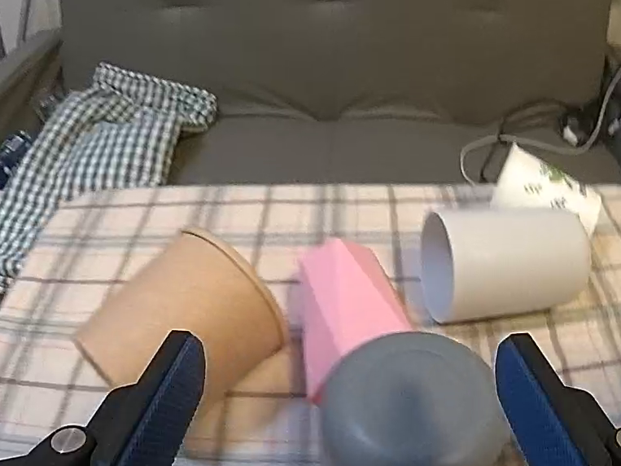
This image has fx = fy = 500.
Prompt: If the white cup seen at (487, 264) were turned to face toward the brown paper cup seen at (197, 286), which way would it face in the image, right or left?
(1) right (2) left
Response: 2

Prompt: If my eyes are on the white cup seen at (487, 264) and I'm where the camera is, should I glance right or left to spot the brown paper cup seen at (197, 286)?
(1) right (2) left
Response: 2

